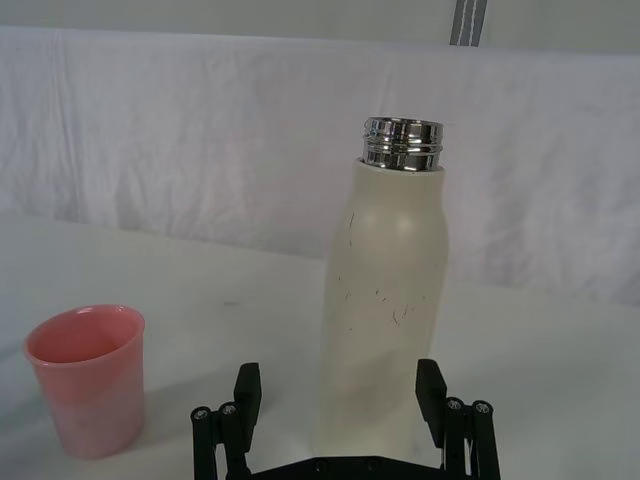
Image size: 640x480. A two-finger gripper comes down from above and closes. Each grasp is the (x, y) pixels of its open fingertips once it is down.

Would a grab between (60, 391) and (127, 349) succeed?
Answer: No

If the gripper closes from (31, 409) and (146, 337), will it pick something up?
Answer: Yes

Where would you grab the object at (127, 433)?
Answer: [[10, 391], [163, 348]]

